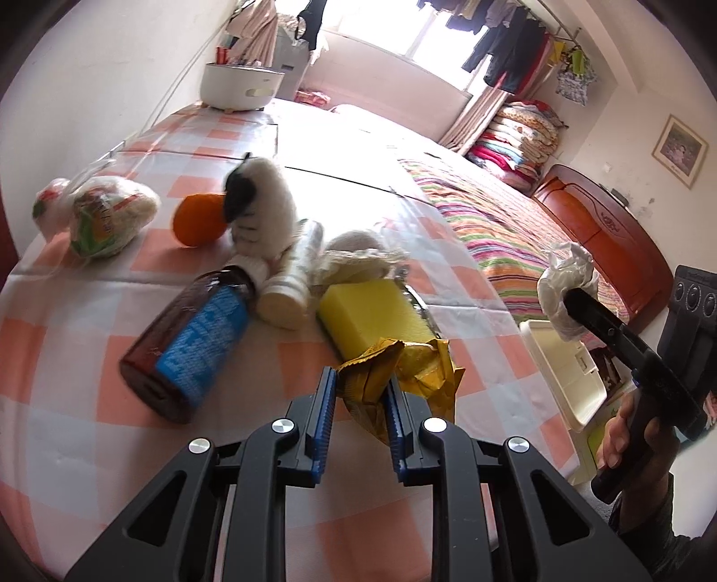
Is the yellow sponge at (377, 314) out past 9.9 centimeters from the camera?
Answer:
yes
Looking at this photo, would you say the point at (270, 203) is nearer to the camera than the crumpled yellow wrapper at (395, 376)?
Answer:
no
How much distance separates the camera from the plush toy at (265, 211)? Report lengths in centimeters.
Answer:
approximately 15.3 centimeters
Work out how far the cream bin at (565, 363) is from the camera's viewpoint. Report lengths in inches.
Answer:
approximately 16.0 inches
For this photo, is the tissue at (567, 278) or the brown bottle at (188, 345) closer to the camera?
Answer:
the brown bottle
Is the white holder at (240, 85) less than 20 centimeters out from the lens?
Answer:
no
